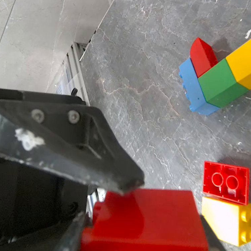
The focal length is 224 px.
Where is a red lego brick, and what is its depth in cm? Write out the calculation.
Pixel: (144, 237)
Endpoints: (81, 243), (207, 243)
Size in the image = 207 - 81 = 126 px
True size ≈ 4.4 cm
Distance = focal length · true size / size in the image = 224 · 4.4 / 126 = 7.8 cm
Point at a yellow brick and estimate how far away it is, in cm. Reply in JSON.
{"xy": [231, 221], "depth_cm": 20.6}
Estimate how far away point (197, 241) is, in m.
0.08
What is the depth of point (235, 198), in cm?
22.2
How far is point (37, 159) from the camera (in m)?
0.10
